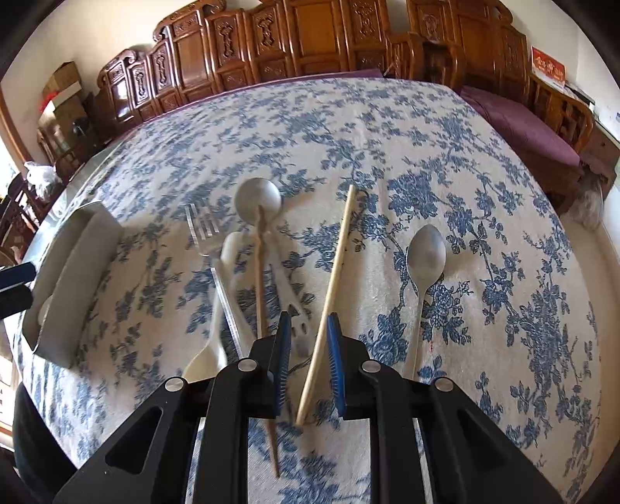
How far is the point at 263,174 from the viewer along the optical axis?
0.811 ft

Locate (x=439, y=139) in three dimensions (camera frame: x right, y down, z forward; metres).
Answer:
(0.172, -0.161, 0.251)

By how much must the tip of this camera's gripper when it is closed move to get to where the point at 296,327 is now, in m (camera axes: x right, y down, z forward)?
(-0.009, 0.005, 0.018)

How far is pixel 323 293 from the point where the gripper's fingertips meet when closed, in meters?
0.04

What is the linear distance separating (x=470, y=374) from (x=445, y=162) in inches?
8.62

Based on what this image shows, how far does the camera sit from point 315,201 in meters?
0.21

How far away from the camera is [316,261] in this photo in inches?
6.84

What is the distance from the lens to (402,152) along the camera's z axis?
23.8cm

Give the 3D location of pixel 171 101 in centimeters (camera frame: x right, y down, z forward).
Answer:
(-85.5, -99.6, 105.0)

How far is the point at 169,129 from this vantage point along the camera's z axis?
1.472 feet

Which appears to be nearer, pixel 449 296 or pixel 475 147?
pixel 449 296

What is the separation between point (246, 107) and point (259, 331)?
1.485ft

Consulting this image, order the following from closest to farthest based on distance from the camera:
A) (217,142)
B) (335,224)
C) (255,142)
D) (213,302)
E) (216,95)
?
(213,302), (335,224), (255,142), (217,142), (216,95)

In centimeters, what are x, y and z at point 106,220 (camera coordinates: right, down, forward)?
(-24.6, -5.0, 21.0)

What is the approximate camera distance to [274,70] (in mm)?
911

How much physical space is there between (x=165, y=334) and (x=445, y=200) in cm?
26.6

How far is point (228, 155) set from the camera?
28.9 centimetres

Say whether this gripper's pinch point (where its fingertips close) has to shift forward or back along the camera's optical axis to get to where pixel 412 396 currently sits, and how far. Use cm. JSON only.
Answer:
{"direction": "back", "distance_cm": 6.2}

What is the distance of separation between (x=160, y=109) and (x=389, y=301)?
5.609 feet

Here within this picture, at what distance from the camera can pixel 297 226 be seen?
0.20m

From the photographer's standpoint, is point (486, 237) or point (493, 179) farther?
point (493, 179)

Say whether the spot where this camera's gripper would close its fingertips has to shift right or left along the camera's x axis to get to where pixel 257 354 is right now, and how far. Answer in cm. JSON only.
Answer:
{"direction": "left", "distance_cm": 2.1}

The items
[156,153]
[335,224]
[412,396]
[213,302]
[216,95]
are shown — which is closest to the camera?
[412,396]

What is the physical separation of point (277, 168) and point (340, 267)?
0.14 meters

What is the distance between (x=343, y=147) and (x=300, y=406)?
260 millimetres

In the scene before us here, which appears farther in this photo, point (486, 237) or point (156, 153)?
point (156, 153)

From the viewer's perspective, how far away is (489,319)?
0.13 meters
